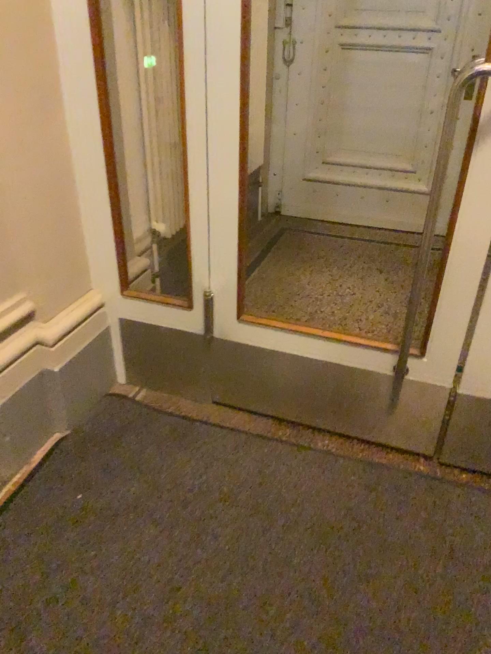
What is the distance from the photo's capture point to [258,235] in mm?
3766

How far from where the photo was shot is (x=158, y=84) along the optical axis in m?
2.28

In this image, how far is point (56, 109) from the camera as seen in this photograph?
1.65m

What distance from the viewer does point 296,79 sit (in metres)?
3.61

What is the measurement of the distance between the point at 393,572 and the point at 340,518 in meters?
0.22

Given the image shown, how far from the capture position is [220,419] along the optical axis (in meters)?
2.07

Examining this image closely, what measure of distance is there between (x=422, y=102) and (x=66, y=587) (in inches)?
129

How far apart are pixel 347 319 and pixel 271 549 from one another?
1.48m

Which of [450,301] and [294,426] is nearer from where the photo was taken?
[450,301]

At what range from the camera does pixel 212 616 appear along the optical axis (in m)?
1.40

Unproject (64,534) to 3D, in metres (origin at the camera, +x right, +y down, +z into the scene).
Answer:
(-0.53, 0.63, 1.60)

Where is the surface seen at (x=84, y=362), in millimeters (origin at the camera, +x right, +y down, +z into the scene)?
(-592, 159, 2012)

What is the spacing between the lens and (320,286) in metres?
3.12

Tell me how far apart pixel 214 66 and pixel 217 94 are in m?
0.07

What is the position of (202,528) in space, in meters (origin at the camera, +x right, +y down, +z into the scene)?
(-0.13, 0.63, 1.63)

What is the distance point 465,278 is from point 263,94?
8.60 feet

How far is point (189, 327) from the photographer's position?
6.42 feet

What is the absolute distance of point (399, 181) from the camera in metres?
3.68

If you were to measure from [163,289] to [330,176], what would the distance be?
66.7 inches

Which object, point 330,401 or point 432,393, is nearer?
point 432,393

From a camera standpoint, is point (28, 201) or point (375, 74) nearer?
point (28, 201)

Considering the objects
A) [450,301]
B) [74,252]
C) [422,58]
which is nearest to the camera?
[450,301]

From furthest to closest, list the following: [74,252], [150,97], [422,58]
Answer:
1. [422,58]
2. [150,97]
3. [74,252]
